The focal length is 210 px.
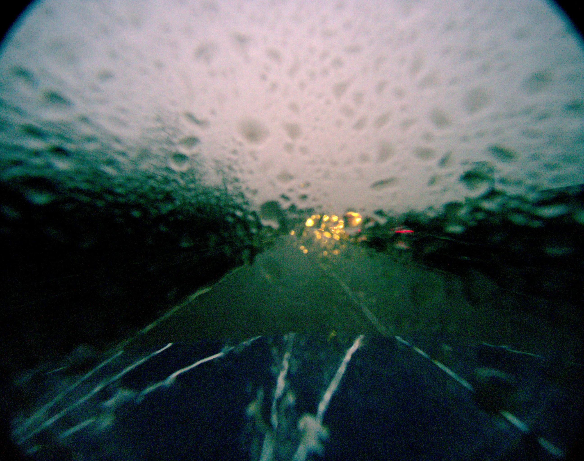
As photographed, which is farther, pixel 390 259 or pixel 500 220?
pixel 500 220

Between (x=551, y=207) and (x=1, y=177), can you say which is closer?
(x=551, y=207)

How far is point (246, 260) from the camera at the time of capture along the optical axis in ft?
37.2

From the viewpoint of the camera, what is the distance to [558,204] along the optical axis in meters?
16.0

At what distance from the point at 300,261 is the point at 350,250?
6.12 metres

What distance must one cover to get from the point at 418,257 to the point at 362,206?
8.79 meters

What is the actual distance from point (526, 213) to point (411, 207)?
103 ft

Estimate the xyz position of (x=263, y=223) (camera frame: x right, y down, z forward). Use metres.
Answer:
(-8.72, -2.70, 59.79)

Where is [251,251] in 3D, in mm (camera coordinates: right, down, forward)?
(-3221, 1476, 15953)

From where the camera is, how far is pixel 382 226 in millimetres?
60757

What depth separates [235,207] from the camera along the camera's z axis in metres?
42.0

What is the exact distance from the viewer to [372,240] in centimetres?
1760

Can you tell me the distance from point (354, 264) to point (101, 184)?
21.7 m

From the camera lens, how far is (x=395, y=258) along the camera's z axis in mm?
11184

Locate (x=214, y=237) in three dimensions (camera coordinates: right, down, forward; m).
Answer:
(-13.41, 0.80, 34.86)

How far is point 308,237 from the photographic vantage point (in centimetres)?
524

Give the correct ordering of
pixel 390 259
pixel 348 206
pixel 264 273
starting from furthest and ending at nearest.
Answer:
1. pixel 390 259
2. pixel 264 273
3. pixel 348 206

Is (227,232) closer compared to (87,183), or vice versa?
(87,183)

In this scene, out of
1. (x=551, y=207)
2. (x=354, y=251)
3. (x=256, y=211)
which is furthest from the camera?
(x=256, y=211)

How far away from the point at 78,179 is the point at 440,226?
42.0 m

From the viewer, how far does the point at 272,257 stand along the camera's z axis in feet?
41.5

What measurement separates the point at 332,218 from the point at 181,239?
1142 inches

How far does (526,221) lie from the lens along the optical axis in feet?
63.0
